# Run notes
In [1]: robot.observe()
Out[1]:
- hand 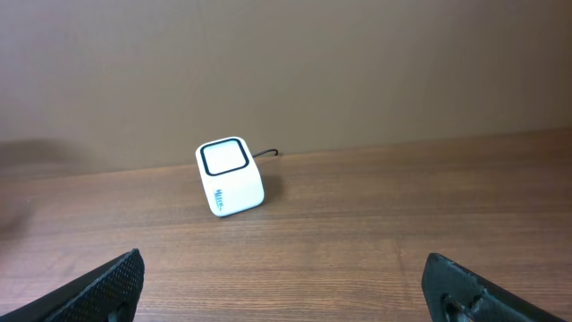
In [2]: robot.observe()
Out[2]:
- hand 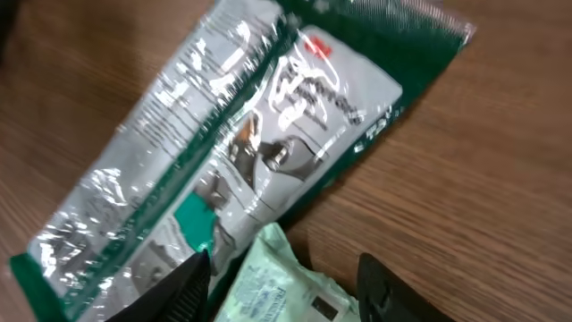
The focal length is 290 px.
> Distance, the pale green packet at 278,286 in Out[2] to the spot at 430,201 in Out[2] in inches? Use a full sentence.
Taking depth into account, the pale green packet at 278,286 in Out[2] and the spot at 430,201 in Out[2] are 3.2 inches apart.
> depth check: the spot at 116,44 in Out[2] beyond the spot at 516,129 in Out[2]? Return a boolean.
true
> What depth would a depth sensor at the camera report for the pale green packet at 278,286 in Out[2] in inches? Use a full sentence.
The pale green packet at 278,286 in Out[2] has a depth from the camera of 5.3 inches.
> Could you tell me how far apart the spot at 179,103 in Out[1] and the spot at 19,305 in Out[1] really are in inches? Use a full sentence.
Between the spot at 179,103 in Out[1] and the spot at 19,305 in Out[1], the distance is 16.2 inches.
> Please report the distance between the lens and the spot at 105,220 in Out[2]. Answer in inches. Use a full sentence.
The spot at 105,220 in Out[2] sits 7.4 inches from the camera.
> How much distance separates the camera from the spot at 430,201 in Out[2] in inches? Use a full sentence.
The camera is separated from the spot at 430,201 in Out[2] by 5.4 inches.
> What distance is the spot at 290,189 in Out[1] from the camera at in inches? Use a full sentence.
The camera's distance to the spot at 290,189 in Out[1] comes out to 19.9 inches.
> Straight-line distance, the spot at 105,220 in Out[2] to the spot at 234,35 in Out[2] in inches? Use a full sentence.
The distance from the spot at 105,220 in Out[2] to the spot at 234,35 in Out[2] is 5.7 inches.
